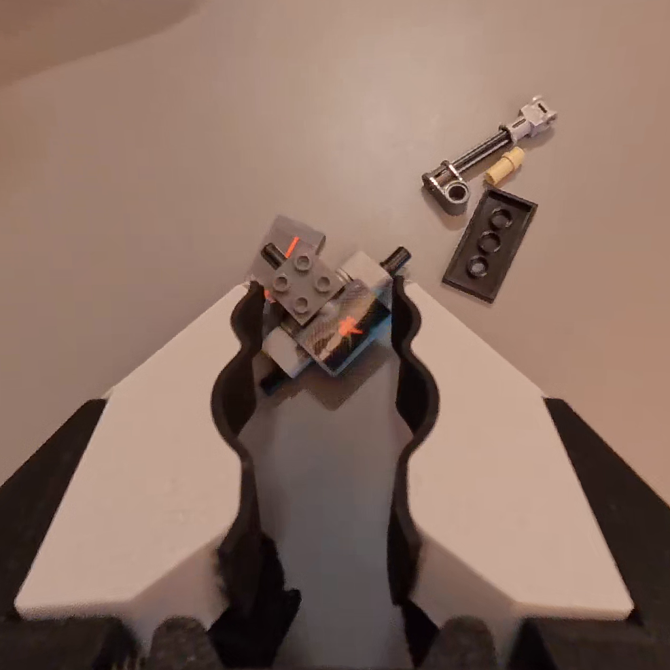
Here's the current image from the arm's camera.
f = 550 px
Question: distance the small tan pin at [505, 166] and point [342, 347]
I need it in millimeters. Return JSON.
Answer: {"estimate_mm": 72}

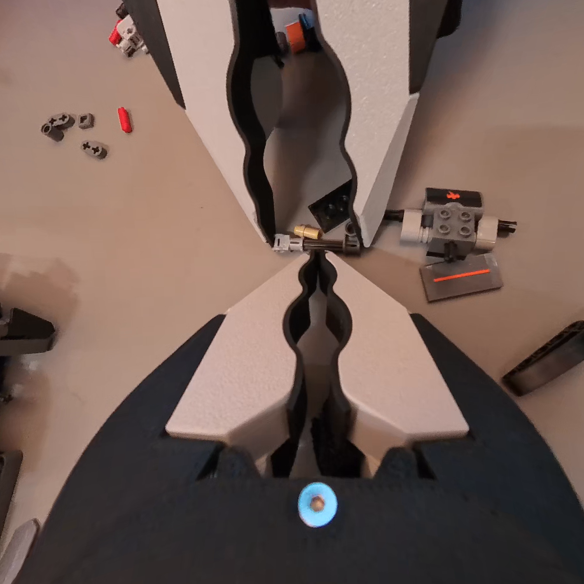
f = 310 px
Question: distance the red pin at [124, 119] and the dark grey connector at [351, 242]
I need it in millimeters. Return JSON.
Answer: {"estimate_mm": 153}

